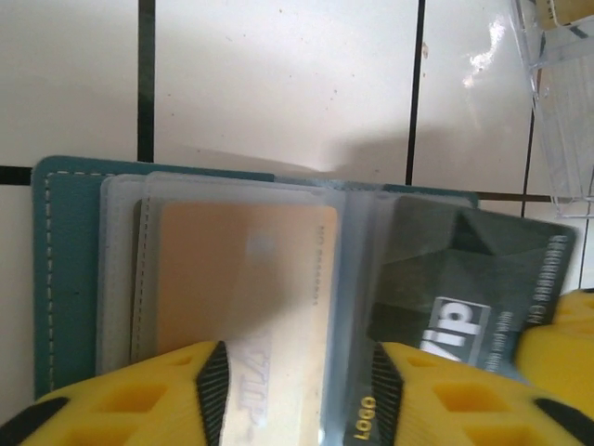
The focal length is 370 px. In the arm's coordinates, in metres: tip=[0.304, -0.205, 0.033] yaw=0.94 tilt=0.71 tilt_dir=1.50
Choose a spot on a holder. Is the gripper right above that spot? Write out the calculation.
Holder: pixel (65, 269)
Where the gripper would land: (273, 341)
Error right in the image ≈ -0.049 m
Error up in the image ≈ 0.026 m
Image right, in the arm's axes = (cos(yaw), sin(yaw)) = (cos(0.94), sin(0.94)) = (0.590, 0.808)
Image up, in the arm's axes = (-sin(yaw), cos(yaw)) = (-0.808, 0.590)
Move = error right * image right + error up * image up = -0.049 * (0.590, 0.808) + 0.026 * (-0.808, 0.590) = (-0.050, -0.024) m
New position = tip + move = (0.304, -0.205) + (-0.050, -0.024) = (0.254, -0.229) m
Length of the move = sqrt((-0.050)^2 + (-0.024)^2) = 0.055 m
Lined up (within 0.02 m)? 0.055 >= 0.02, so no
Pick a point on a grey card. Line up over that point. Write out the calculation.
Grey card: pixel (464, 279)
Where the gripper would land: (273, 341)
Error right in the image ≈ 0.048 m
Error up in the image ≈ 0.018 m
Image right, in the arm's axes = (cos(yaw), sin(yaw)) = (cos(0.94), sin(0.94)) = (0.590, 0.808)
Image up, in the arm's axes = (-sin(yaw), cos(yaw)) = (-0.808, 0.590)
Move = error right * image right + error up * image up = 0.048 * (0.590, 0.808) + 0.018 * (-0.808, 0.590) = (0.014, 0.049) m
New position = tip + move = (0.304, -0.205) + (0.014, 0.049) = (0.318, -0.156) m
Length of the move = sqrt(0.014^2 + 0.049^2) = 0.051 m
Already lined up (within 0.02 m)? 0.051 >= 0.02, so no
